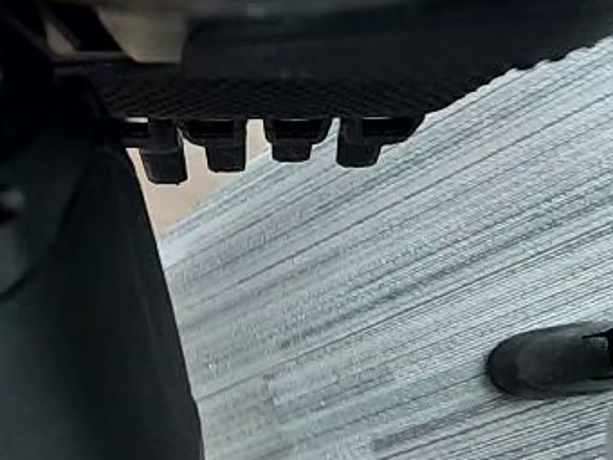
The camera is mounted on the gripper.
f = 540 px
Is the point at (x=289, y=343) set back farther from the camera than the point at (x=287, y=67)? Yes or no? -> yes
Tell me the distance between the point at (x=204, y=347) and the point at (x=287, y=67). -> About 64.2 cm, straight-line.
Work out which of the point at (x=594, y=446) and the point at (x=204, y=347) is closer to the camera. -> The point at (x=594, y=446) is nearer.
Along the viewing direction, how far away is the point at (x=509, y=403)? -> The camera is 54.3 cm from the point at (x=509, y=403).
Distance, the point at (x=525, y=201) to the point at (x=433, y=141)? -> That's roughly 11.9 cm.
